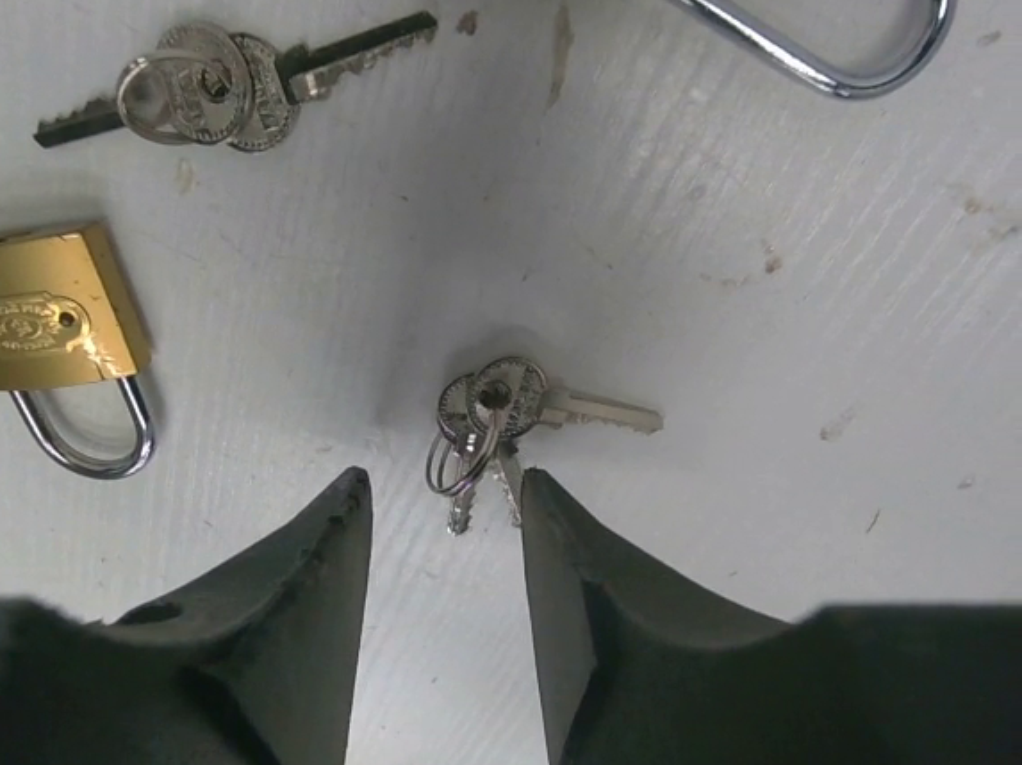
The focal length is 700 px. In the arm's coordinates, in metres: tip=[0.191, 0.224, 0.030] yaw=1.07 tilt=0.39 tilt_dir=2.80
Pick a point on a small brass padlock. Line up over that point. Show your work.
Small brass padlock: pixel (36, 305)
Spot straight below the gripper: (451, 453)
Gap right in the image ≈ -0.080 m
Gap up in the image ≈ 0.038 m
Image right, in the arm's axes = (cos(yaw), sin(yaw)) = (cos(1.07), sin(1.07)) = (0.480, 0.877)
Image up, in the arm's axes = (-sin(yaw), cos(yaw)) = (-0.877, 0.480)
Move = gap right * image right + gap up * image up = -0.080 * (0.480, 0.877) + 0.038 * (-0.877, 0.480) = (-0.072, -0.052) m
New position = tip + move = (0.191, 0.224) + (-0.072, -0.052) = (0.119, 0.172) m
Length of the move = sqrt((-0.072)^2 + (-0.052)^2) = 0.089 m
Lined up to begin with (within 0.02 m)? 0.089 >= 0.02, so no
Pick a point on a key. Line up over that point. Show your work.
Key: pixel (516, 378)
Spot straight below the gripper: (451, 453)
Gap right in the image ≈ 0.014 m
Gap up in the image ≈ 0.019 m
Image right, in the arm's axes = (cos(yaw), sin(yaw)) = (cos(1.07), sin(1.07)) = (0.480, 0.877)
Image up, in the arm's axes = (-sin(yaw), cos(yaw)) = (-0.877, 0.480)
Move = gap right * image right + gap up * image up = 0.014 * (0.480, 0.877) + 0.019 * (-0.877, 0.480) = (-0.010, 0.021) m
New position = tip + move = (0.191, 0.224) + (-0.010, 0.021) = (0.181, 0.245) m
Length of the move = sqrt((-0.010)^2 + 0.021^2) = 0.023 m
Lined up to begin with (within 0.02 m)? 0.023 >= 0.02, so no
